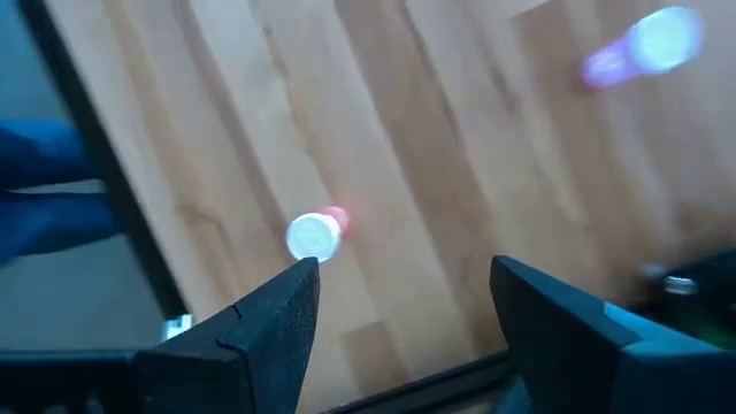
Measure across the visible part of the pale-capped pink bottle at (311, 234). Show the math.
Real size: about 3.0 cm
Edges: (285, 234), (343, 234)
Size in the image = 343 - 285 = 58 px
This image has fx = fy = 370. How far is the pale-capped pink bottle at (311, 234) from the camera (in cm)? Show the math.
Depth = focal length * real size / size in the image = 370 * 3.0 / 58 = 19.1 cm
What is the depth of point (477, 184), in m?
0.25
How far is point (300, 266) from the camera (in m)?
0.10
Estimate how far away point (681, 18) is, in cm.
16.9
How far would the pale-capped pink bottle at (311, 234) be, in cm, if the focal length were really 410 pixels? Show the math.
Depth = focal length * real size / size in the image = 410 * 3.0 / 58 = 21.2 cm
